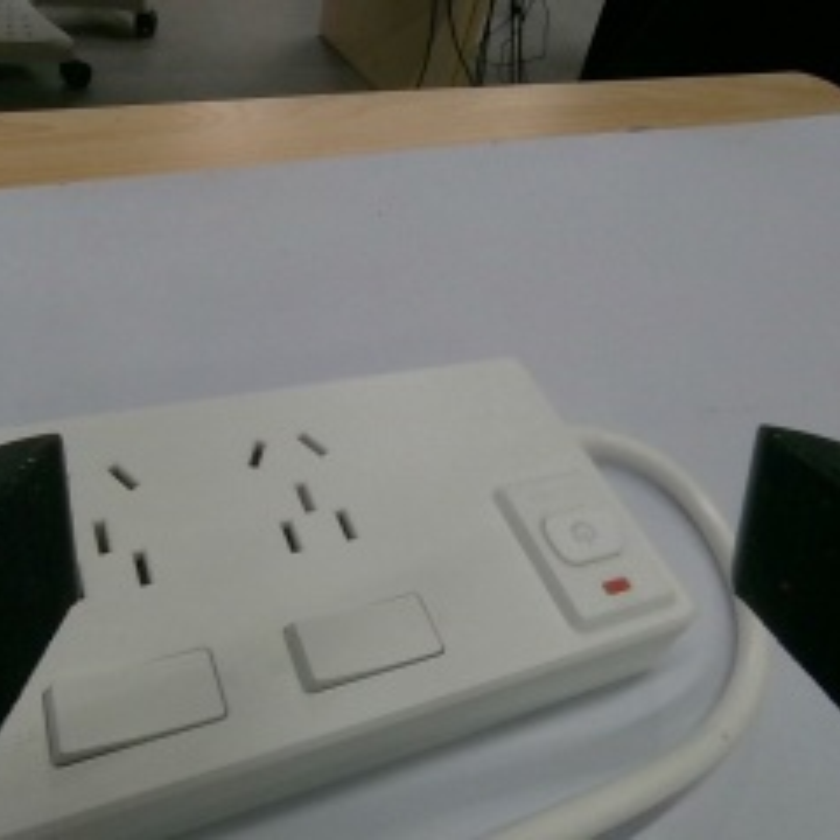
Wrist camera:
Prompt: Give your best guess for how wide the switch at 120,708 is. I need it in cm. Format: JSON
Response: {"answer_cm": 1.3}

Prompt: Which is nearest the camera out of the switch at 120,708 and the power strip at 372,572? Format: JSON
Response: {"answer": "switch"}

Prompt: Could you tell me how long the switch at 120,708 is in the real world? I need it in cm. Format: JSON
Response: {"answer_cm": 2.8}

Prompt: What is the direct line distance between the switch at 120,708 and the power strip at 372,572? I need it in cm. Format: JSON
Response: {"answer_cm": 5.6}

